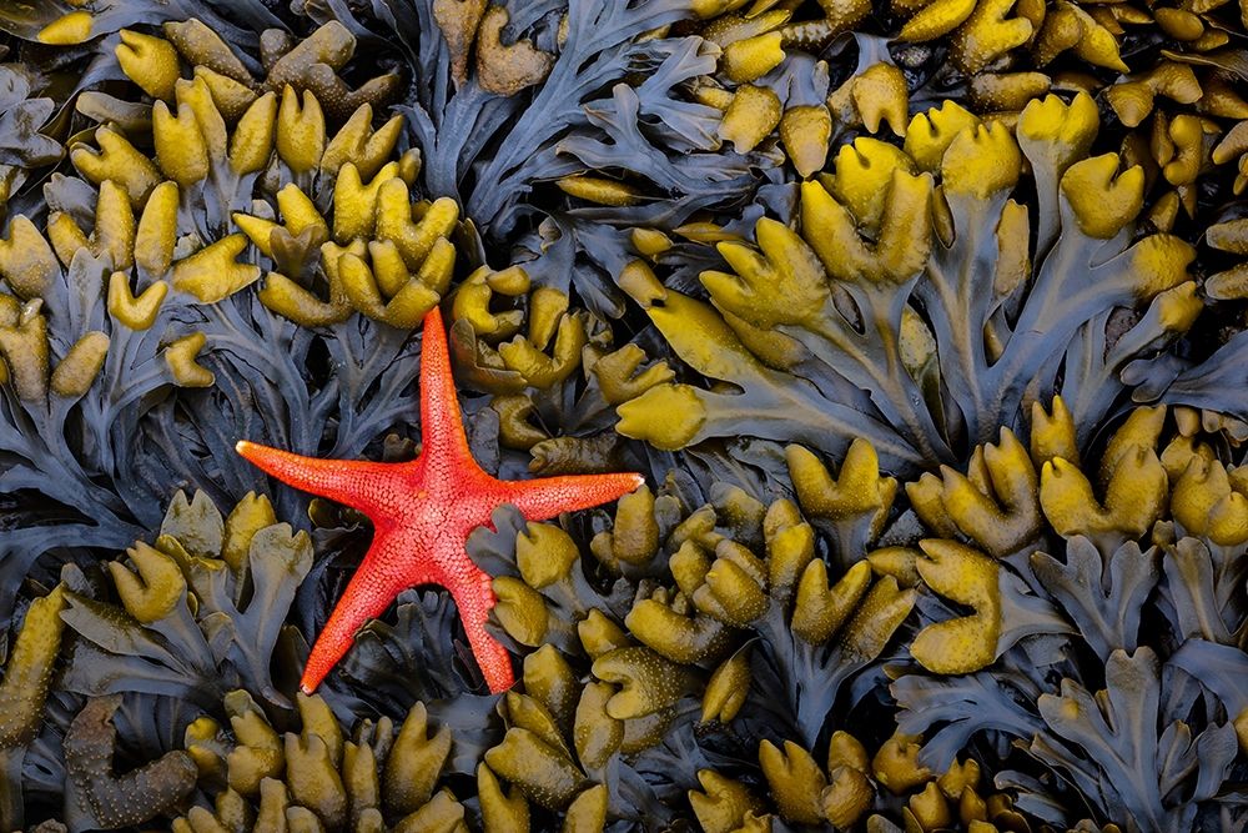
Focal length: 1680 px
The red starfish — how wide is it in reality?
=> About 86 mm.
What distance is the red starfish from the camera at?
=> About 415 mm.
